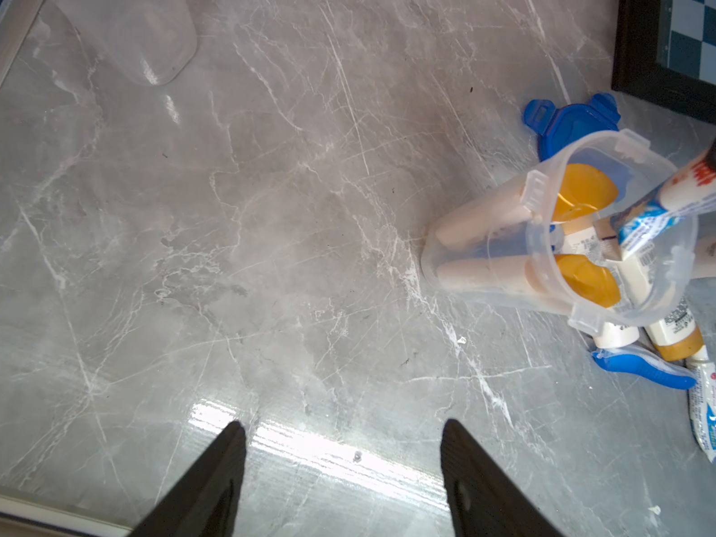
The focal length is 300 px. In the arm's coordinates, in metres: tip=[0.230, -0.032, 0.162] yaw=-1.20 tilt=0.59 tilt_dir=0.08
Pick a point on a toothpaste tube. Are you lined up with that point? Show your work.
Toothpaste tube: pixel (704, 397)
Going straight down, the gripper lands at: (310, 351)
Gap right in the image ≈ 0.372 m
Gap up in the image ≈ -0.049 m
Image right, in the arm's axes = (cos(yaw), sin(yaw)) = (cos(-1.20), sin(-1.20)) = (0.362, -0.932)
Image up, in the arm's axes = (-sin(yaw), cos(yaw)) = (0.932, 0.362)
Move = gap right × image right + gap up × image up = 0.372 × (0.362, -0.932) + (-0.049) × (0.932, 0.362) = (0.089, -0.364) m
New position = tip + move = (0.230, -0.032) + (0.089, -0.364) = (0.319, -0.396) m
Length of the move = √(0.089² + (-0.364)²) = 0.375 m
Lined up (within 0.02 m)? 0.375 ≥ 0.02, so no
